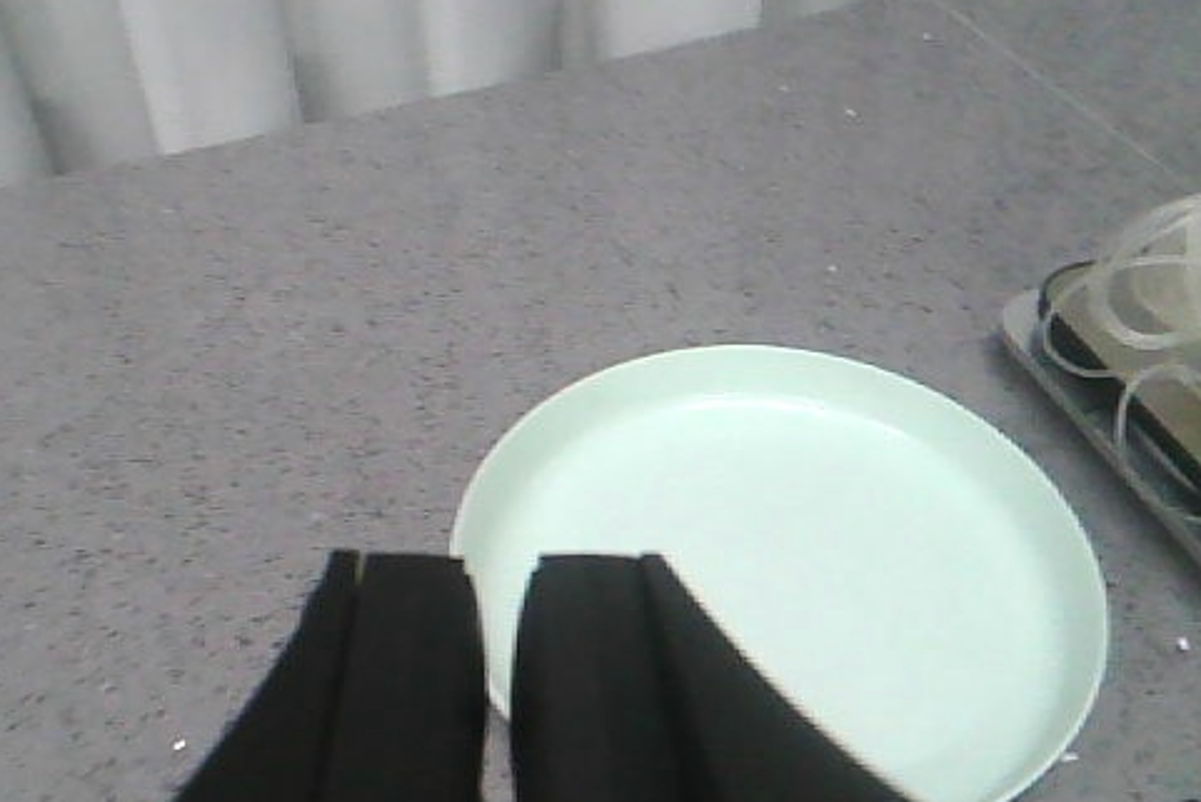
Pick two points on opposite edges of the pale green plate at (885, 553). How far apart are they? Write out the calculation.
Physical span ≈ 18.3 cm
Opposite edges: (471, 484), (1105, 642)
Span in pixels = √((1105 - 471)² + (642 - 484)²) = 653 px
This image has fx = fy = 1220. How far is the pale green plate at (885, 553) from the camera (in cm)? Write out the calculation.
Distance = focal length × physical span / span in pixels = 1220 × 18.3 / 653 = 34.2 cm
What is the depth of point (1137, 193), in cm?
51.2
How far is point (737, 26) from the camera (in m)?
0.65
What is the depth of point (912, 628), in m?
0.35
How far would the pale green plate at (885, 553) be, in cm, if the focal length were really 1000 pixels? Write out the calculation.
Distance = focal length × physical span / span in pixels = 1000 × 18.3 / 653 = 28.0 cm
